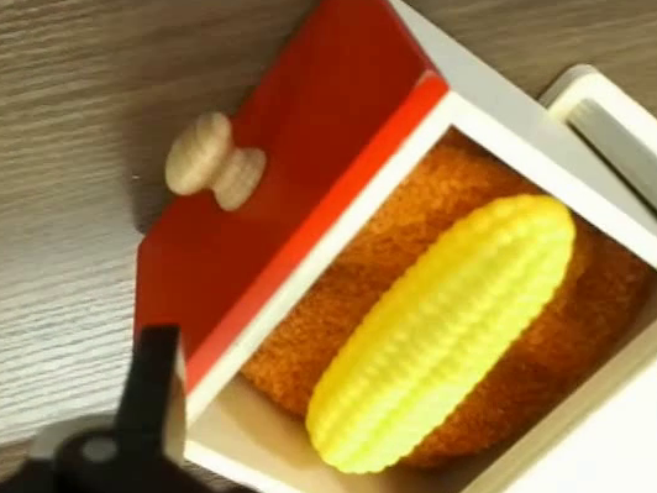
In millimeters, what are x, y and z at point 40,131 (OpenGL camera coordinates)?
(-88, 35, -274)

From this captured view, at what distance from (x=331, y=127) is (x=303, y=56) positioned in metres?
0.051

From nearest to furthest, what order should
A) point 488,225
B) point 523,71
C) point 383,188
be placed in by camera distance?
1. point 383,188
2. point 488,225
3. point 523,71

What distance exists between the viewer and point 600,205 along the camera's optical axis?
211mm

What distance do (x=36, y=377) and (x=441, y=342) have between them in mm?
168

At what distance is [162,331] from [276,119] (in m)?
0.115

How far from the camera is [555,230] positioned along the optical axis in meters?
0.222

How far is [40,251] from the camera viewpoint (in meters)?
0.297

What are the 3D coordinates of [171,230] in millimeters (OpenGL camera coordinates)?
(-49, 5, -278)

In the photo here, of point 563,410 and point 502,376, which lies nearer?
point 563,410

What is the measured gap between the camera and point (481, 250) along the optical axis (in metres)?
0.223

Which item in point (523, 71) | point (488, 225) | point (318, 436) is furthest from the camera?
point (523, 71)

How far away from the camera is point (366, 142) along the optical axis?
19.4 cm

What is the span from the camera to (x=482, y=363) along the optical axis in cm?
23.7

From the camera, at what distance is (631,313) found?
0.835 ft

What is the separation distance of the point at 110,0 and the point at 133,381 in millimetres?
157

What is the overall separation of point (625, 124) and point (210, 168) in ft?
0.434

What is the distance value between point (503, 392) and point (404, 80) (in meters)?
0.108

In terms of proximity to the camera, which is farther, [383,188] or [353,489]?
[353,489]

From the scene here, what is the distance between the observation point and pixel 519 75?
0.297m

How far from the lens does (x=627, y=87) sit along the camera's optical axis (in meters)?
0.307

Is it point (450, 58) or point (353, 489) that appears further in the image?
point (353, 489)

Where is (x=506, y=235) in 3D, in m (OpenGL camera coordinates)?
(0.043, 0.003, -0.221)
